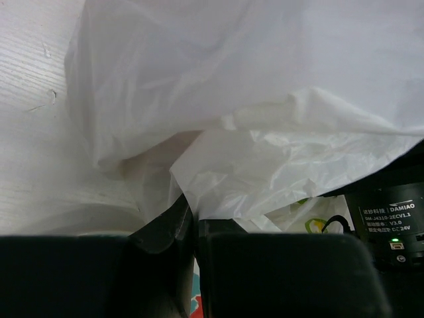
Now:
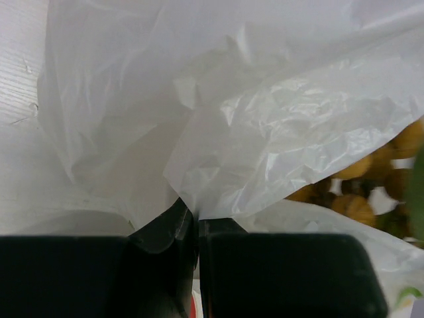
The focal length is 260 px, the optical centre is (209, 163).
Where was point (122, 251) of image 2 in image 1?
on the gripper
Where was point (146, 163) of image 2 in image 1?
[165, 158]
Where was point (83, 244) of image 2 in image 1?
on the gripper
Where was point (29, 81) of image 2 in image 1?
[47, 65]
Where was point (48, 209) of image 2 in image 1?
[62, 201]
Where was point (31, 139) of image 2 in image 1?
[47, 128]
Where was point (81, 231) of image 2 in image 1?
[95, 225]
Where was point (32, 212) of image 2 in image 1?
[46, 203]
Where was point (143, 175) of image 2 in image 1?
[161, 171]
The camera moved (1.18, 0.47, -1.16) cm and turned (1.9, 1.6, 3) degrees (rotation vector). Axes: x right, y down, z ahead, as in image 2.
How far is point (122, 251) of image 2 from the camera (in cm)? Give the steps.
Match in image 1: it moves with the camera, so can't triangulate
Depth: about 3.4 cm
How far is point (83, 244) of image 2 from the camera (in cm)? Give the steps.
Match in image 1: it moves with the camera, so can't triangulate
Depth: about 3.4 cm
